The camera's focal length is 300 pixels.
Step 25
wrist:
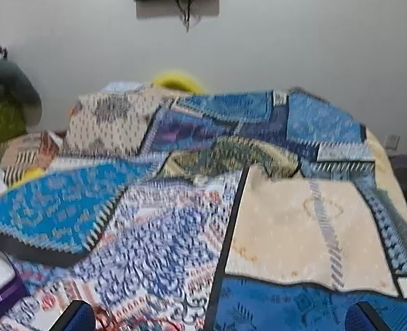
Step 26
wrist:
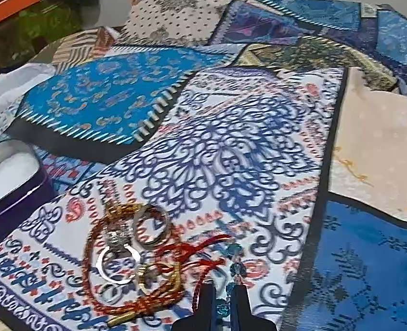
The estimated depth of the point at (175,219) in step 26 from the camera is 0.15 m.
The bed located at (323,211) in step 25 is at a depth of 0.34 m.
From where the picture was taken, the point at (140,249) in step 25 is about 0.25 m away.
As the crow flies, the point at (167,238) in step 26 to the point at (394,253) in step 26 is 0.12 m.
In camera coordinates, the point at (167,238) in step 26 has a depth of 0.15 m.
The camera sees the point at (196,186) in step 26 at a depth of 0.16 m.
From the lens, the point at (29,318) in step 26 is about 0.11 m away.
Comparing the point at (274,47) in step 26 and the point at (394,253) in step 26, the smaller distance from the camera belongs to the point at (394,253) in step 26.
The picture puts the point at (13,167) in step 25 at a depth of 0.97 m.
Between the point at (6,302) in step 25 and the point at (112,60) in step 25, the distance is 1.53 m.
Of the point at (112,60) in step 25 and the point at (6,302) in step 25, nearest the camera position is the point at (6,302) in step 25.
